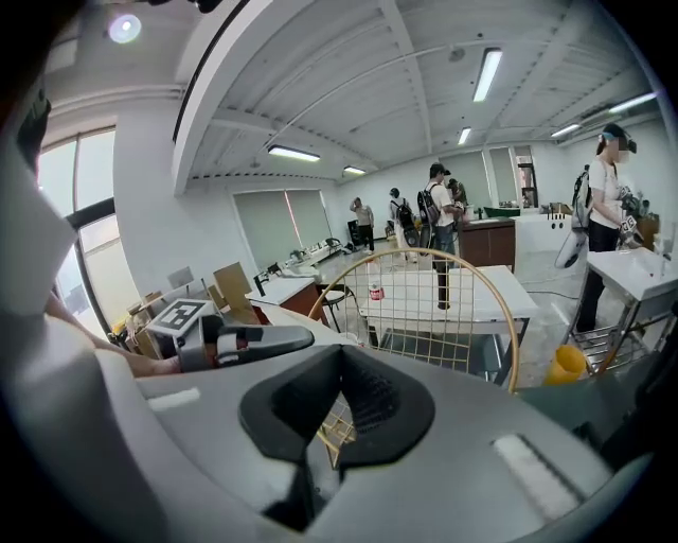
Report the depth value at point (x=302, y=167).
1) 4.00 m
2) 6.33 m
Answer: 1
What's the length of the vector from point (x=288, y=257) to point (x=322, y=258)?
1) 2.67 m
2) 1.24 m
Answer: 2
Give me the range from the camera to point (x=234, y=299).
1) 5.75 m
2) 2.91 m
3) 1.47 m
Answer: 2
